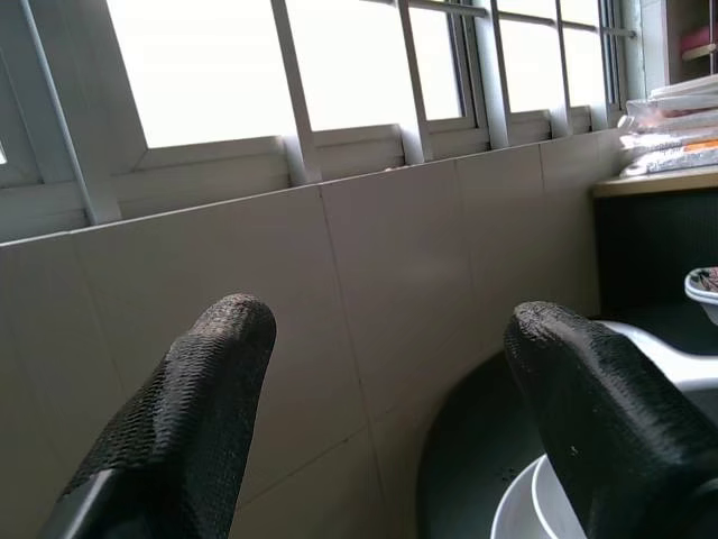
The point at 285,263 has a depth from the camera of thirty-eight centimetres.
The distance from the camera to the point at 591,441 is seven centimetres.
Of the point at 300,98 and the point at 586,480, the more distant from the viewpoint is the point at 300,98.
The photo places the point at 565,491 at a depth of eight centimetres.
